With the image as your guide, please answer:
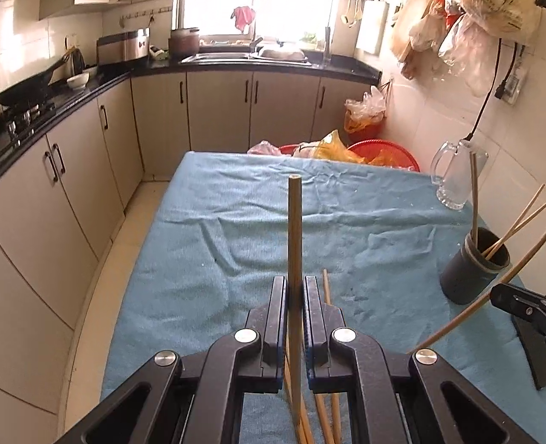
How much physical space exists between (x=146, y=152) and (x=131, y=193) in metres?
0.284

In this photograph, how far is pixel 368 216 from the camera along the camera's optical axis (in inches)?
17.76

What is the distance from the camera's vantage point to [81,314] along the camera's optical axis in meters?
0.895

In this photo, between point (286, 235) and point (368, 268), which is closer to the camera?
point (368, 268)

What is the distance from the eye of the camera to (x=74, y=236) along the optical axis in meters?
0.888

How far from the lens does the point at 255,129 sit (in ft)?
4.808

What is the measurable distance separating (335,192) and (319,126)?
1087 millimetres

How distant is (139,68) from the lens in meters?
1.191

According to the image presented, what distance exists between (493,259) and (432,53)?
85.5 centimetres

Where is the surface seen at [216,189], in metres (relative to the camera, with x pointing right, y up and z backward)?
(-0.105, 0.060, -0.478)

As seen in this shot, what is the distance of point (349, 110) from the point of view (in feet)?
4.012

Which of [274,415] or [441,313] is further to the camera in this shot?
[441,313]

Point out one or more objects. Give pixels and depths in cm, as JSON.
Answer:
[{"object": "blue towel", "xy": [221, 256], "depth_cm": 36.4}]

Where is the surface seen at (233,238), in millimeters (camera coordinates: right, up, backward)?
(-60, -24, -392)

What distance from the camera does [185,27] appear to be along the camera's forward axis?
58.81 inches

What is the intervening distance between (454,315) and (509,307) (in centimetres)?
22.7

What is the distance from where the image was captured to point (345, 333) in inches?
3.04

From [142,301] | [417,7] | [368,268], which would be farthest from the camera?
[417,7]
